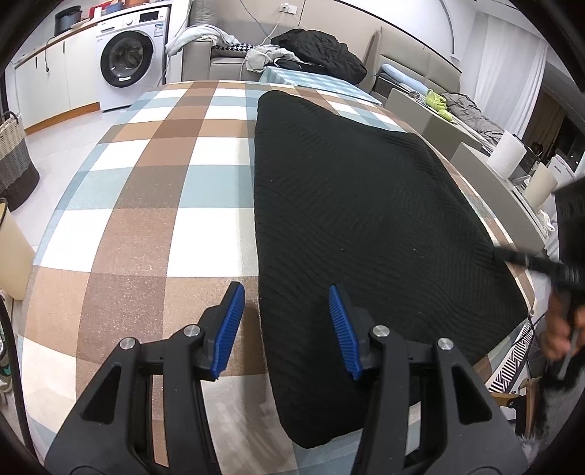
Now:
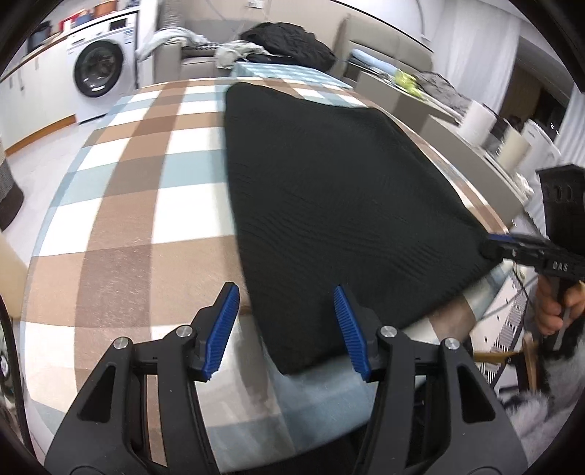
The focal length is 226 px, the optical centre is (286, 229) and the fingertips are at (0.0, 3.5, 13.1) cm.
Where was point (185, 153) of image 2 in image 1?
[210, 165]
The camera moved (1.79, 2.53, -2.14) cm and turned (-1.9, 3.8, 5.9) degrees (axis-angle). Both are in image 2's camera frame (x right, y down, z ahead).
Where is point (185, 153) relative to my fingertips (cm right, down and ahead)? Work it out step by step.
Same point in image 1: (210, 165)
Lens distortion: too large to triangulate
Estimated depth ≈ 25.3 cm
Right of the camera ≈ -12.8 cm
Down from the camera ≈ -9.7 cm
From the fingertips = (right, down, depth) - fingertips = (-12.8, -9.7, 25.3) - (0.0, 3.5, 13.1) = (-12.8, -13.2, 12.2) cm
Is that point where the fingertips would close? no
